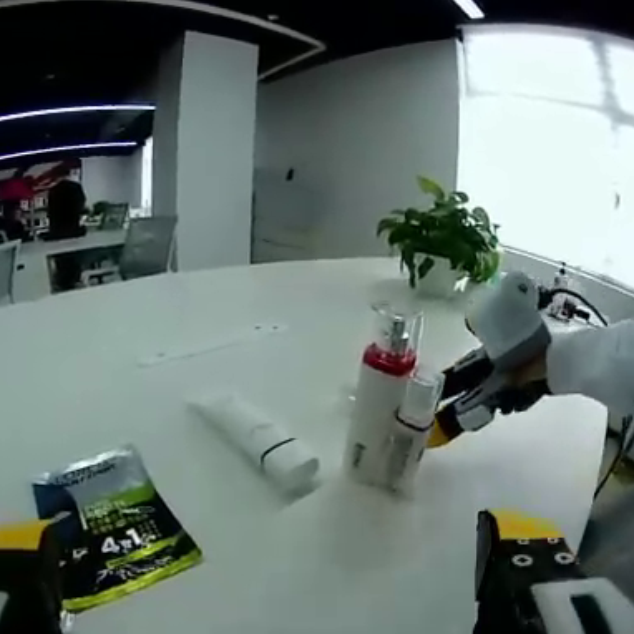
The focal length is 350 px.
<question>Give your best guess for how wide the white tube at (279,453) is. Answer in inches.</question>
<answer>Maybe 1.7 inches.</answer>
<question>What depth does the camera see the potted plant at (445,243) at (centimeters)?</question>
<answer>85.4 centimeters or so.</answer>
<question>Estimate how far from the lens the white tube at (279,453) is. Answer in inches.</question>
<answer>It's about 12.1 inches away.</answer>
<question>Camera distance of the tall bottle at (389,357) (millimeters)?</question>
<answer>About 261 millimeters.</answer>
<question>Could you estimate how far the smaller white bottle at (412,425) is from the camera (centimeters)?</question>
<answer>The depth is 26.0 centimeters.</answer>
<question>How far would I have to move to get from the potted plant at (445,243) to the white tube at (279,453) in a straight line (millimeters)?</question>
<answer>Around 836 millimeters, point to point.</answer>
